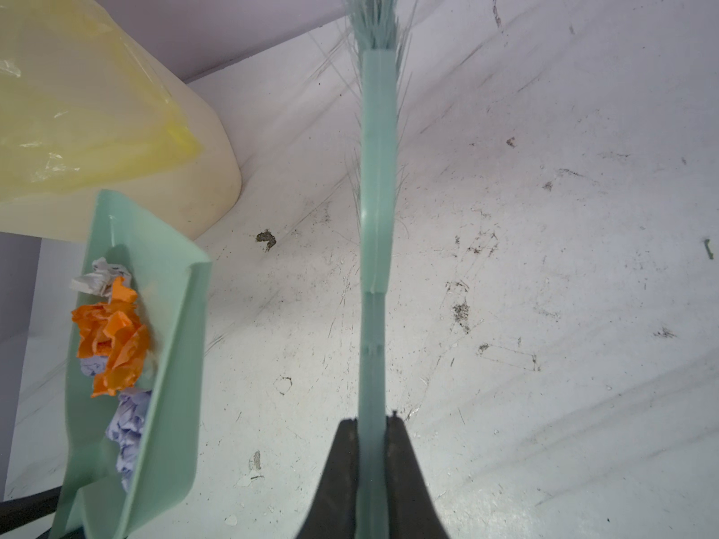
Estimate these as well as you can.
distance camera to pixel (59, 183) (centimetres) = 26.4
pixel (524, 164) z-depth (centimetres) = 29.3
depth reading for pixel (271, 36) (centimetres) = 45.4
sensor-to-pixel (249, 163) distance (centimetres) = 42.6
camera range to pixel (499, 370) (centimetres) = 27.7
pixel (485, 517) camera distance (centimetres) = 26.7
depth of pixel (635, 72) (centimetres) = 26.7
